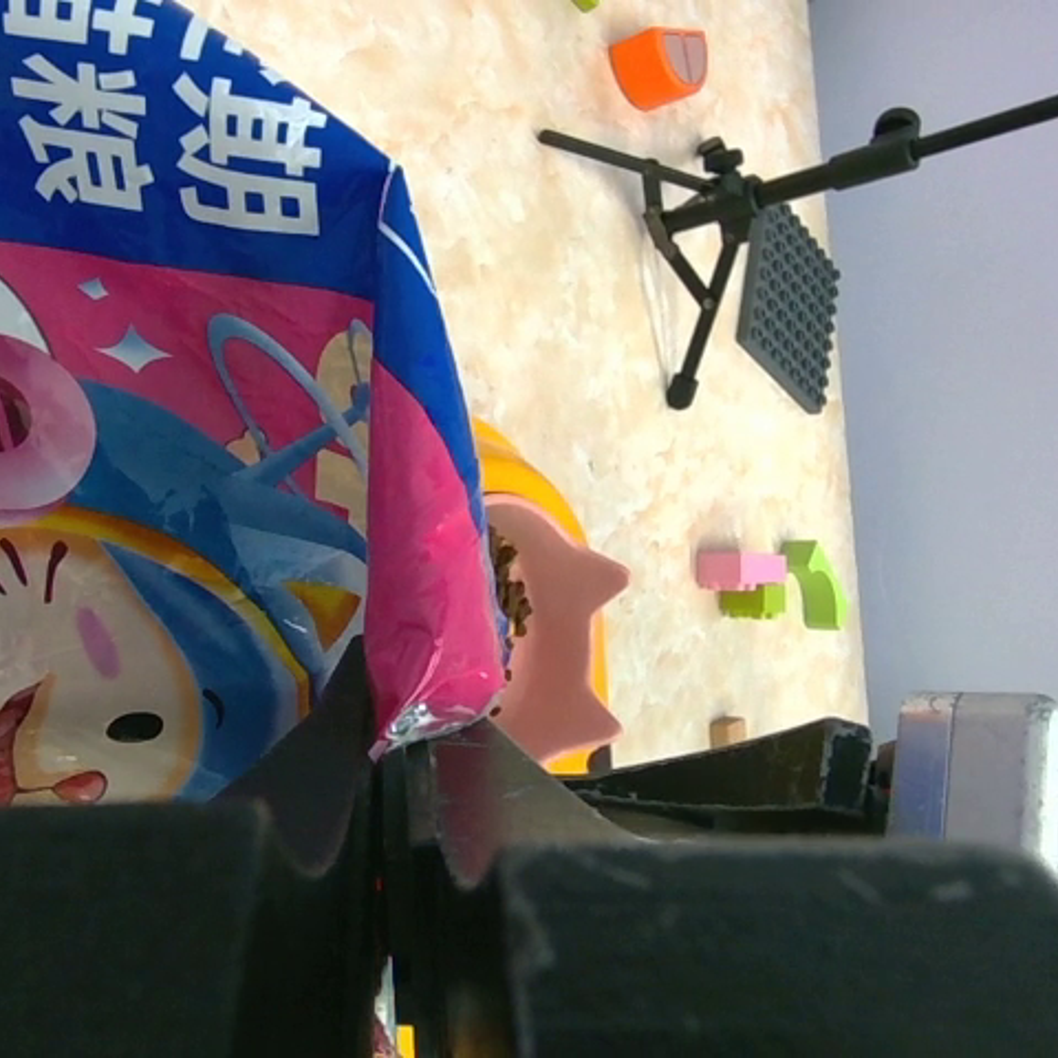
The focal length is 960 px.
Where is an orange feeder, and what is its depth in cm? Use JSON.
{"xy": [660, 60], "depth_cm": 56.1}
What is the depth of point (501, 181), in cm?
49.8
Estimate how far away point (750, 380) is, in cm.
68.8
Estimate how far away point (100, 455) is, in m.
0.167
